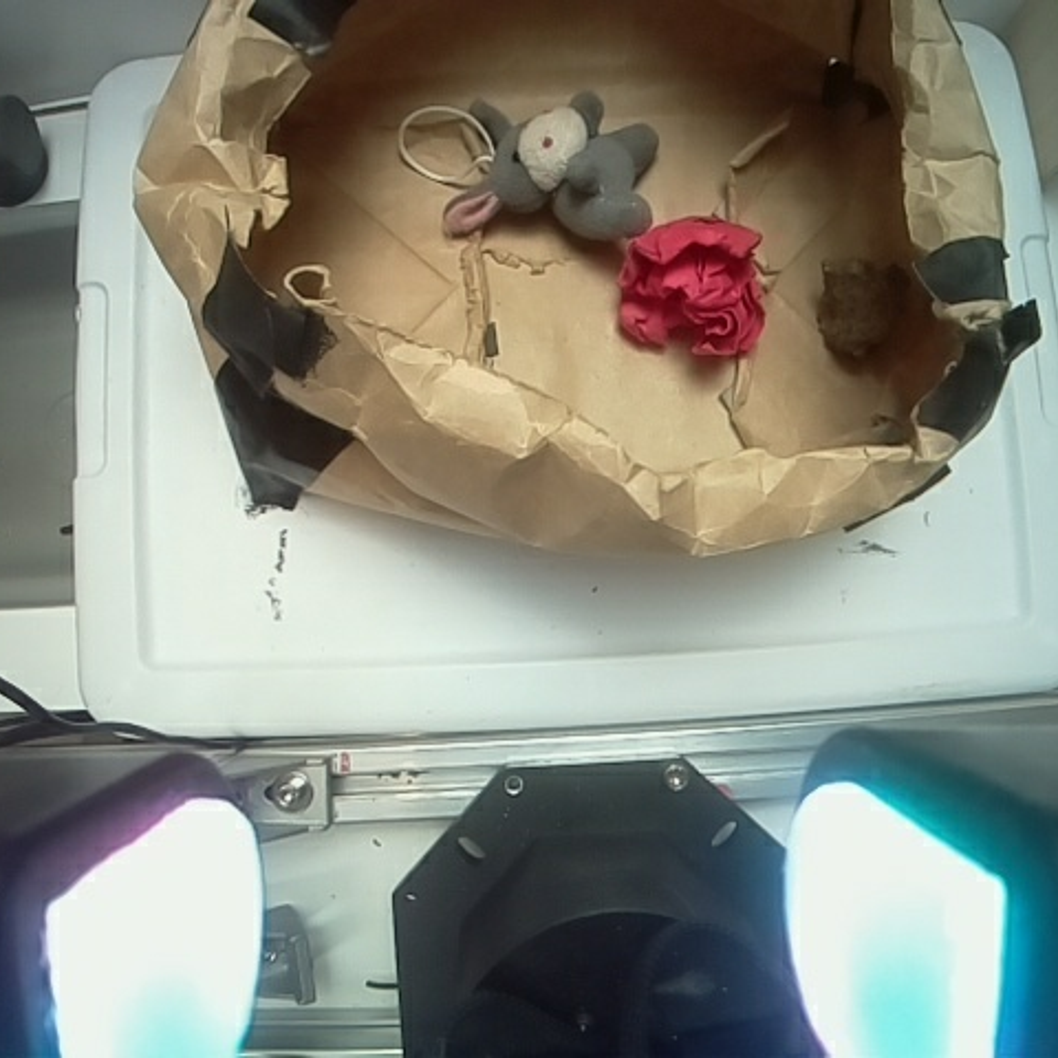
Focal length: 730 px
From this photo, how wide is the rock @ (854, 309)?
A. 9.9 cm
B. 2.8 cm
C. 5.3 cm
B
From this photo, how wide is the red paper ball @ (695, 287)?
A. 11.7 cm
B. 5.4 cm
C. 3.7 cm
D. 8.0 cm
B
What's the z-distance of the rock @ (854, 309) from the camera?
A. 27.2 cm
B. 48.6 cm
A
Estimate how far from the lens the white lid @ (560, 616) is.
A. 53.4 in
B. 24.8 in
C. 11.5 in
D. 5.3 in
C
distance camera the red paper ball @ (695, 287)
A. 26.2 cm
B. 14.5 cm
A
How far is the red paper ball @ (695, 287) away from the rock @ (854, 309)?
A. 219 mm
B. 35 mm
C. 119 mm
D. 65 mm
D
